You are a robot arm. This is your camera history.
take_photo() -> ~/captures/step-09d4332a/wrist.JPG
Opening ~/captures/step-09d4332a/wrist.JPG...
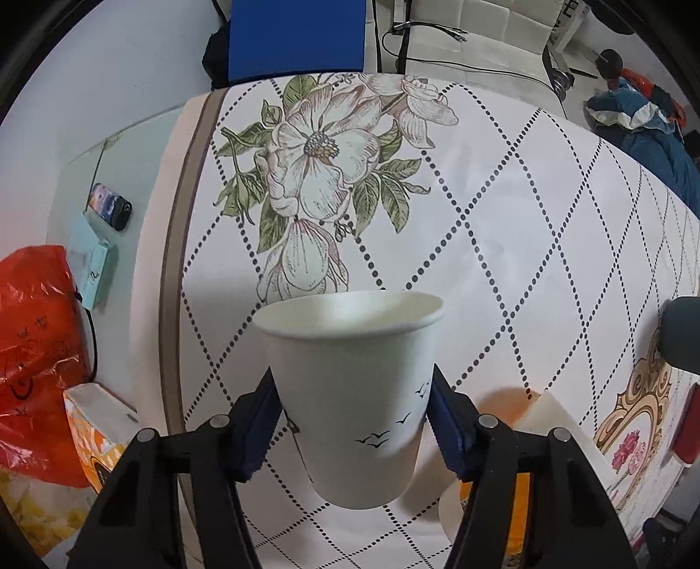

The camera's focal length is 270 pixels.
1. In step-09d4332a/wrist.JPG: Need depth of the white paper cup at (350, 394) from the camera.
74 mm
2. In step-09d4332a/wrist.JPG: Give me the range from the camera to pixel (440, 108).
136 mm
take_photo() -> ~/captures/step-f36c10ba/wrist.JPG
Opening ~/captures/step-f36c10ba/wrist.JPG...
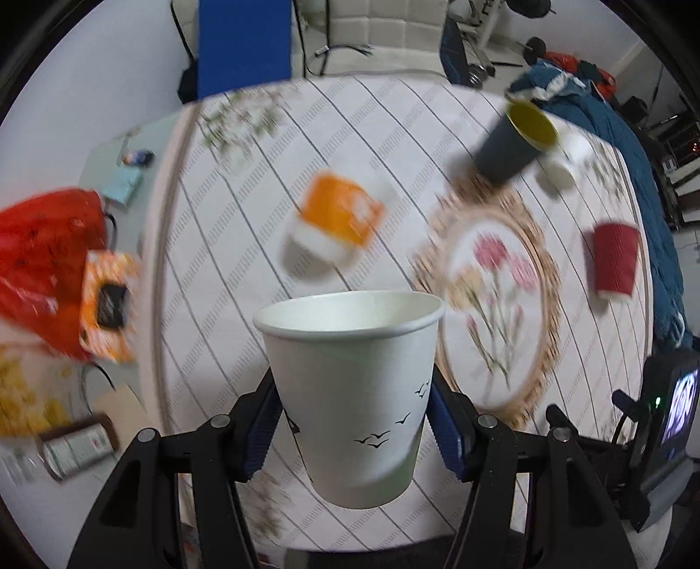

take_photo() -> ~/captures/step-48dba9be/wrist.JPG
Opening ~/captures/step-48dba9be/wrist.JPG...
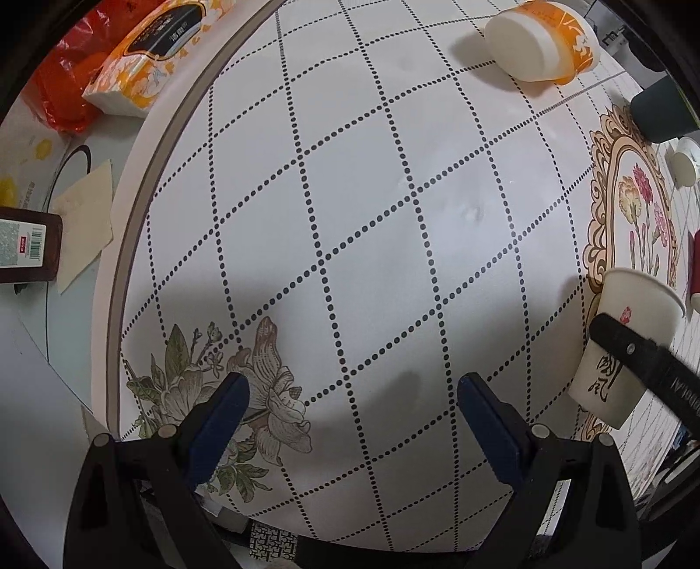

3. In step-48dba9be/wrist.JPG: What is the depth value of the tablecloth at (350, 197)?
136 mm
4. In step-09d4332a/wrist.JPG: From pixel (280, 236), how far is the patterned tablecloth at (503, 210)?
133 mm
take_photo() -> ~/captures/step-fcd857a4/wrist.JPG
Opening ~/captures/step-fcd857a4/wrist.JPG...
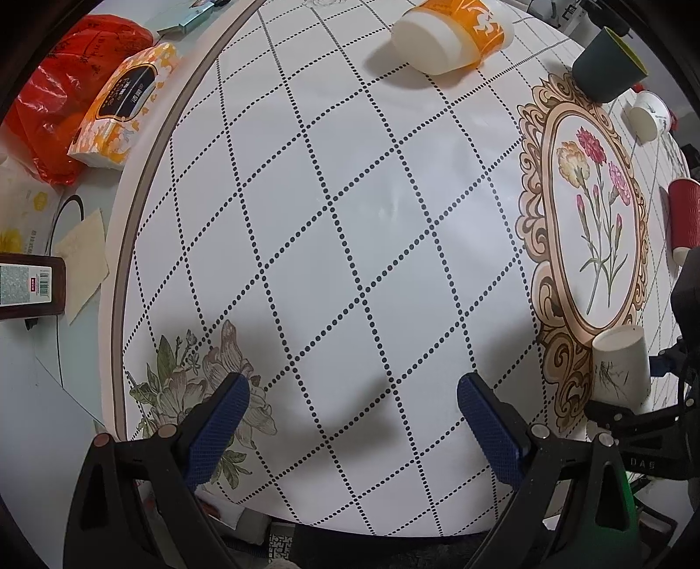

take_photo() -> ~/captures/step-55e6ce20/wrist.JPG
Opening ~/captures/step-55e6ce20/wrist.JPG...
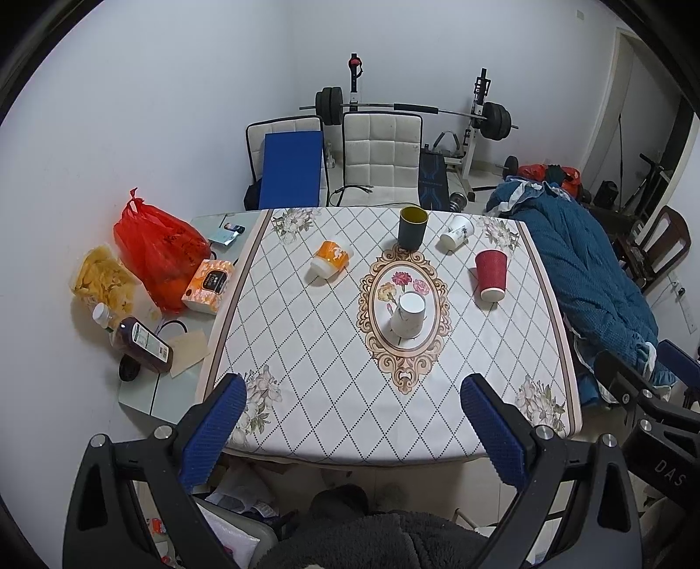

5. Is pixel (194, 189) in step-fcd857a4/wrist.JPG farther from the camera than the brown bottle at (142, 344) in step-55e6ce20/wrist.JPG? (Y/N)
N
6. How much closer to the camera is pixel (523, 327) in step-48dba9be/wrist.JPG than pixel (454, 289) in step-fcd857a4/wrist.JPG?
25 mm
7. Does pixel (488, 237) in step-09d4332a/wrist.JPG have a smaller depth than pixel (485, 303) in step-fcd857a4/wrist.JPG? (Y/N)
Y
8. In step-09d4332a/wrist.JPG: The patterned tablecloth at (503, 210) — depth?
135 mm
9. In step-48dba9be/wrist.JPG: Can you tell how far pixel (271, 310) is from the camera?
140 mm
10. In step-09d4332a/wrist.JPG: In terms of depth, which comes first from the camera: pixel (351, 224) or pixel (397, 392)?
pixel (397, 392)
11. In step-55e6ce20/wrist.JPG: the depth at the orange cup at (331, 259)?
605 mm
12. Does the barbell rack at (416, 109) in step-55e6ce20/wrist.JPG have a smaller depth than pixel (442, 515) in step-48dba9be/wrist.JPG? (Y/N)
N
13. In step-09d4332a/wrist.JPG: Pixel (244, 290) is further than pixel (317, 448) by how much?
66 mm
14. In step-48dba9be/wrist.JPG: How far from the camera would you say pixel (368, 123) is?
133 mm
